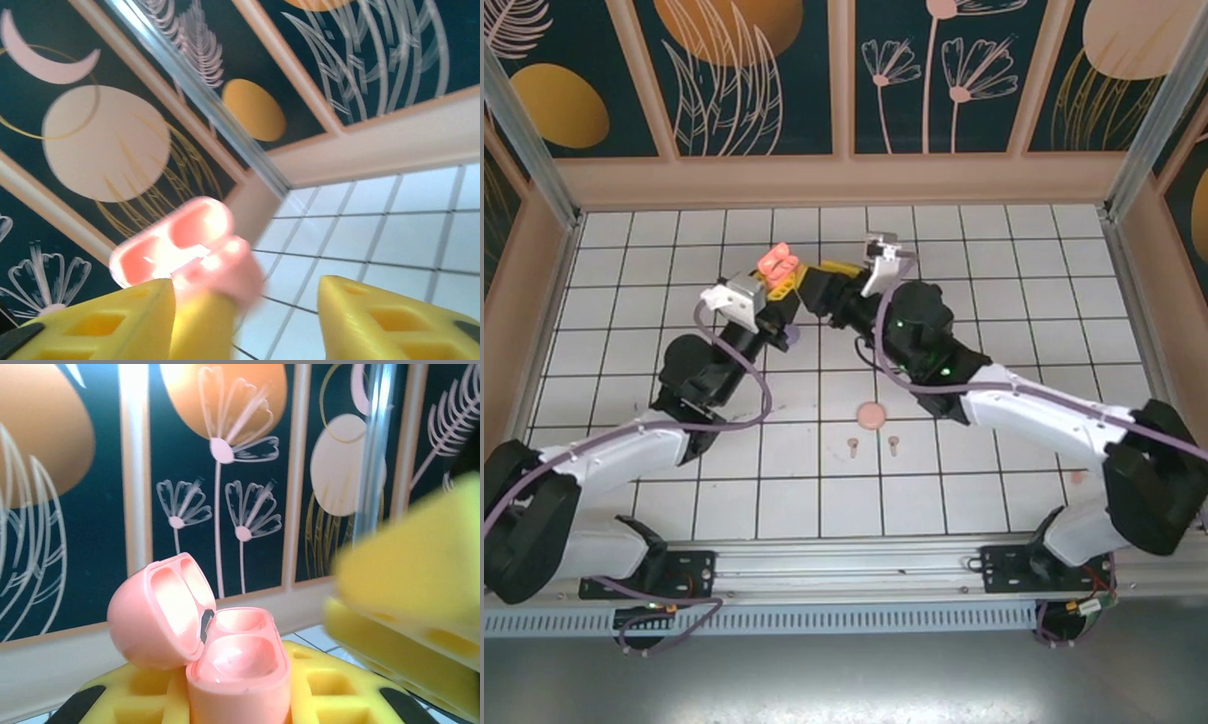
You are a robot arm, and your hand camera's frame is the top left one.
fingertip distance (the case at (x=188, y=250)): 47 mm
